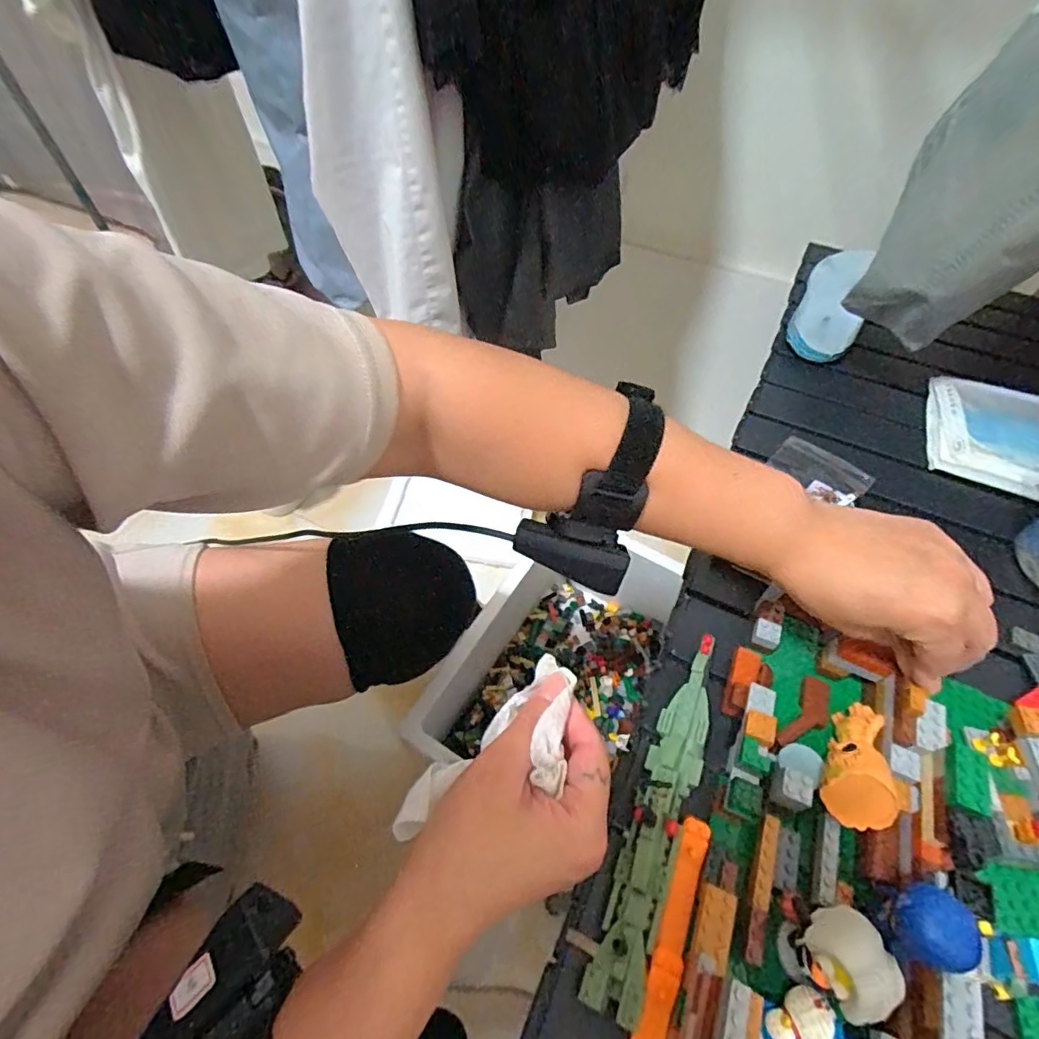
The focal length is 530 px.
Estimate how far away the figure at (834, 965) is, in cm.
25.2
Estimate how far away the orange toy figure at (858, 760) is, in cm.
31.9
